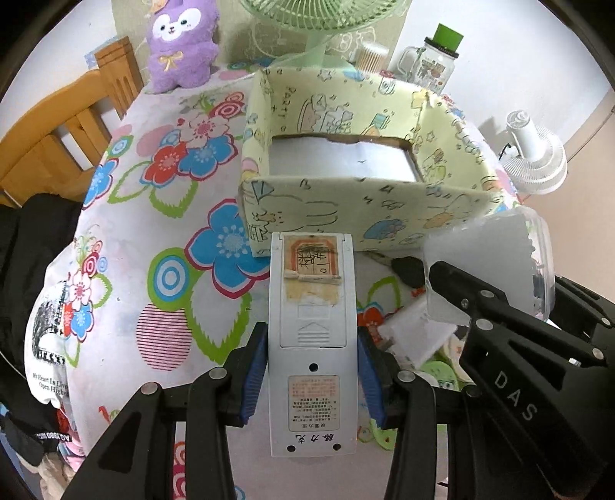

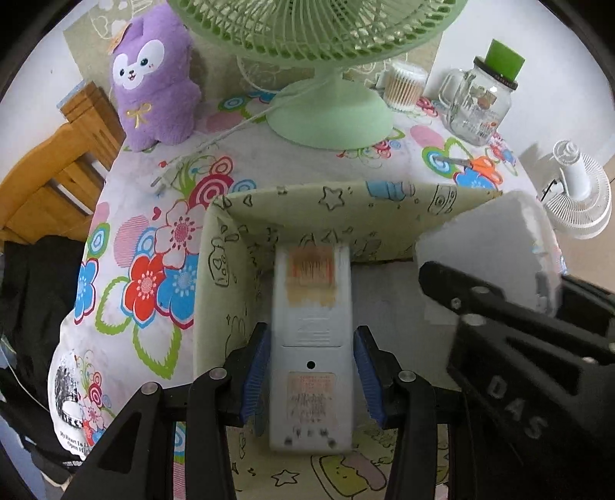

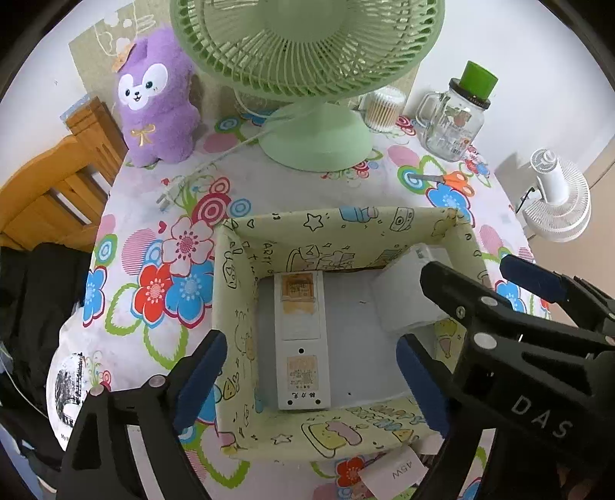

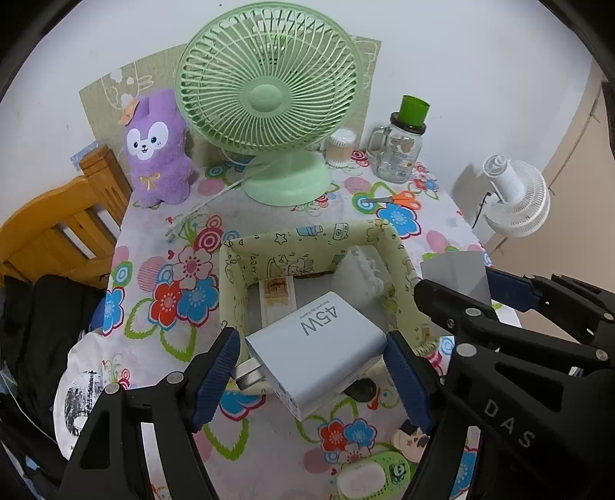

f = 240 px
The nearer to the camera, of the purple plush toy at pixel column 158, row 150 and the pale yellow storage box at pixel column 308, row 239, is the pale yellow storage box.
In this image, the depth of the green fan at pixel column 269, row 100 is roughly 19.7 cm.
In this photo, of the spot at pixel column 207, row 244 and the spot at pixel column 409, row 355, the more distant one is the spot at pixel column 207, row 244.
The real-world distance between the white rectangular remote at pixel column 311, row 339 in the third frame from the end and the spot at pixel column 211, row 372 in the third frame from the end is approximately 5.0 cm.
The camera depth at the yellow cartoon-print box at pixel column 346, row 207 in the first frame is 13.2 cm.
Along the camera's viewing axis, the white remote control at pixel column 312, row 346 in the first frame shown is 10.7 cm out.
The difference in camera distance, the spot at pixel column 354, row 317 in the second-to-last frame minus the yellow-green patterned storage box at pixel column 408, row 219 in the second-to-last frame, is 6.0 cm.
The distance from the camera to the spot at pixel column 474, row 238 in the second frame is 8.9 cm.
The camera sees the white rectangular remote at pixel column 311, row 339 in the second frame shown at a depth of 10.9 cm.
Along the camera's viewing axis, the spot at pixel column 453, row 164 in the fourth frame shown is 63.2 cm out.
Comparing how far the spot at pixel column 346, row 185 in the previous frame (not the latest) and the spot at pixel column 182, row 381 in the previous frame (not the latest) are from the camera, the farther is the spot at pixel column 346, row 185 in the previous frame (not the latest).
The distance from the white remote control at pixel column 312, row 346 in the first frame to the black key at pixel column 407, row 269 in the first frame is 14.3 cm.
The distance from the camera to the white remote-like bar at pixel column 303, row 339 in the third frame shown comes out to 18.9 cm.
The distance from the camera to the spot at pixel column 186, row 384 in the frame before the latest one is 7.1 cm.
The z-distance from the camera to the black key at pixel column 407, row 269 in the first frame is 21.1 cm.
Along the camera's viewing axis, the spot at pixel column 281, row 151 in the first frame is 23.0 cm out.
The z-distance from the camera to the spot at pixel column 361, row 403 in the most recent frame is 24.8 cm.
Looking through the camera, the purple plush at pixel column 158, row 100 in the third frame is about 20.4 cm away.
